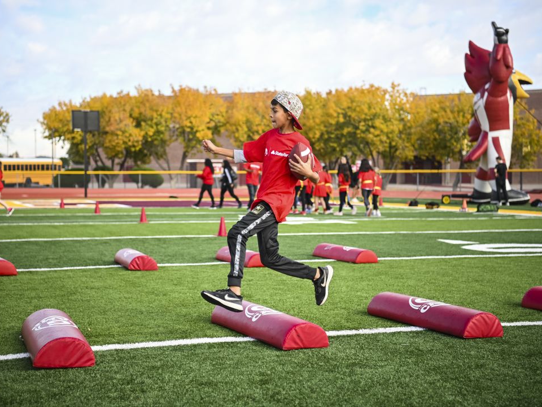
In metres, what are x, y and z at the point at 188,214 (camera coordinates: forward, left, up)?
(23.13, 2.77, -0.37)

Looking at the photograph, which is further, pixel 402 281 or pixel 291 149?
pixel 402 281

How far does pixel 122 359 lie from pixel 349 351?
1756 millimetres

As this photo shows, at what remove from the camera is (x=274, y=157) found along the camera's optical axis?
6250 millimetres

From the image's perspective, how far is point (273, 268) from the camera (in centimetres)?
649

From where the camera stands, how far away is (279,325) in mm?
5523

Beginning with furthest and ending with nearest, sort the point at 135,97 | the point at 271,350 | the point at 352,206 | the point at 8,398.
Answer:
1. the point at 135,97
2. the point at 352,206
3. the point at 271,350
4. the point at 8,398

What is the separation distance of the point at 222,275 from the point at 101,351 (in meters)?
4.19

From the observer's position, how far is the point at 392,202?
110 ft

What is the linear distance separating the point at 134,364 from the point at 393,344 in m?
2.10

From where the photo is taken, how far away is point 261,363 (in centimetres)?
506

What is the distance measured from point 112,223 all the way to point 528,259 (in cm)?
1153

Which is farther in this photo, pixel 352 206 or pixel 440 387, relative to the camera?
pixel 352 206

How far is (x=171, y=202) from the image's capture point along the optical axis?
108 ft

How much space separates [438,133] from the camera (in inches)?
2328

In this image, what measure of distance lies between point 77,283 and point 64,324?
11.4ft

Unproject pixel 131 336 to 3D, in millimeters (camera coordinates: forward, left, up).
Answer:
(5944, 1209, -1145)

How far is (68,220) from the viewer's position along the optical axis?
792 inches

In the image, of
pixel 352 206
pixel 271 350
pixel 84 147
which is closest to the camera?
pixel 271 350

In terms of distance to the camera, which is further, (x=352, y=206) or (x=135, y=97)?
(x=135, y=97)

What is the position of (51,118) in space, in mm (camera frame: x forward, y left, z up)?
(66302, 21208, 8195)

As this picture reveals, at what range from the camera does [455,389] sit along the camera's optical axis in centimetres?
448

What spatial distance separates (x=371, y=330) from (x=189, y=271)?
4301mm
